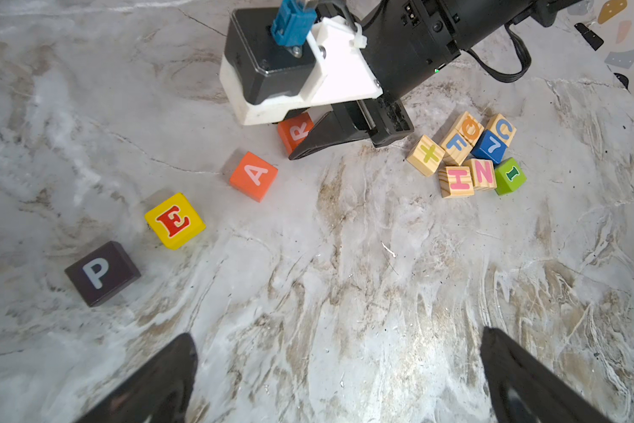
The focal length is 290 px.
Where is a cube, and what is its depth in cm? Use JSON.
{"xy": [174, 220], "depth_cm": 20.8}
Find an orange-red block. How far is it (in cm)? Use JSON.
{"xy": [293, 129], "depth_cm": 25.9}
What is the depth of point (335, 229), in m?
0.26
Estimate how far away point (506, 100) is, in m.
0.37
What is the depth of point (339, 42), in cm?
16.4
